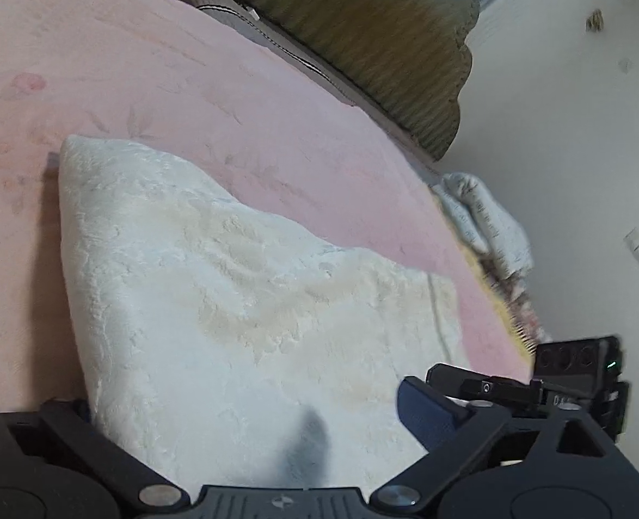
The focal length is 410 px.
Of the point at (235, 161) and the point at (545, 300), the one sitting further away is the point at (545, 300).
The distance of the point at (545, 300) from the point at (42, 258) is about 220.8 cm.
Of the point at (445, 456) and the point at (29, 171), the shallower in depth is the point at (445, 456).
